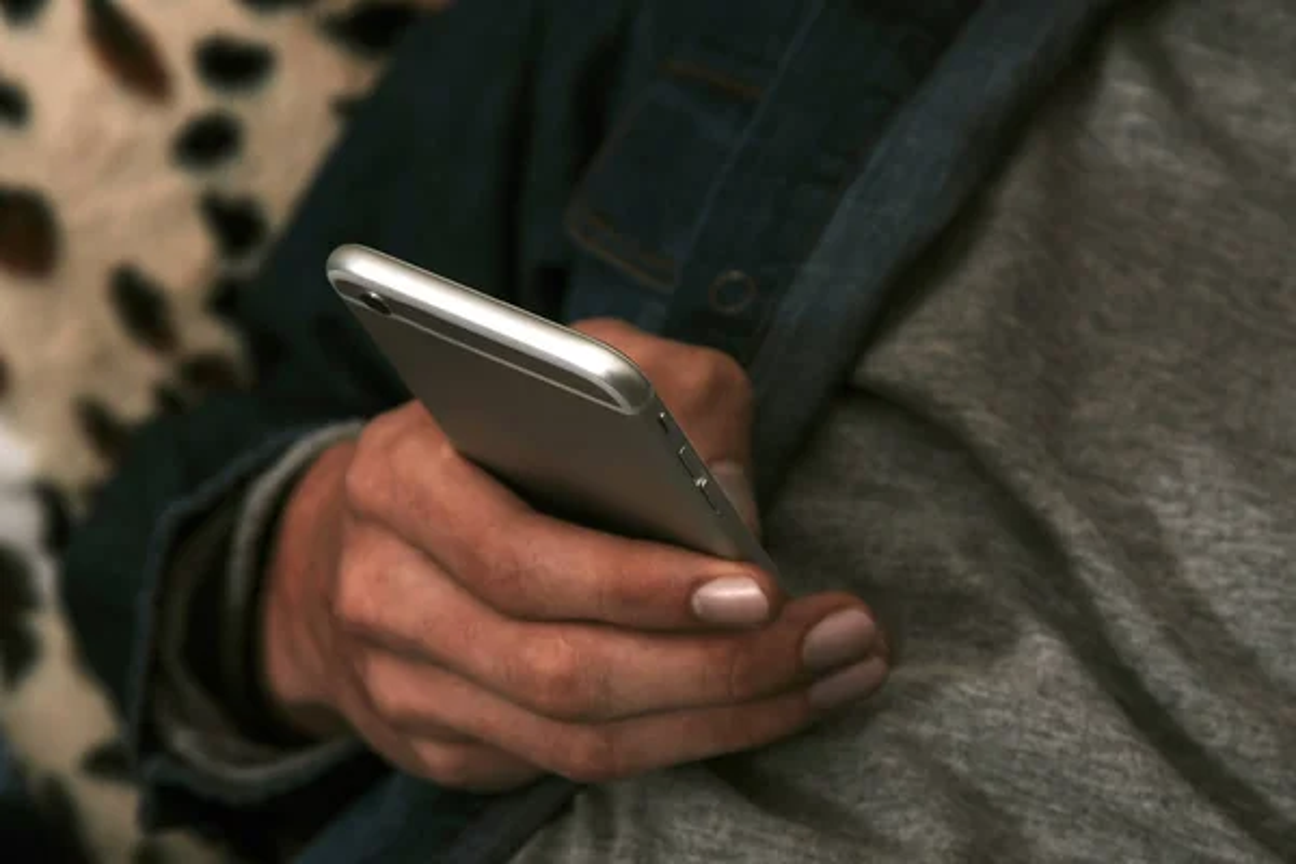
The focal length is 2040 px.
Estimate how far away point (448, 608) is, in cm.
40.4
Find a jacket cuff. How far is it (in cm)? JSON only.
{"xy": [214, 657], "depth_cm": 51.4}
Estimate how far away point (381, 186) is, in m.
0.521
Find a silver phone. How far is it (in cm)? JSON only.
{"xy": [541, 407], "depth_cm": 35.1}
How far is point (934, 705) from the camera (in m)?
0.405
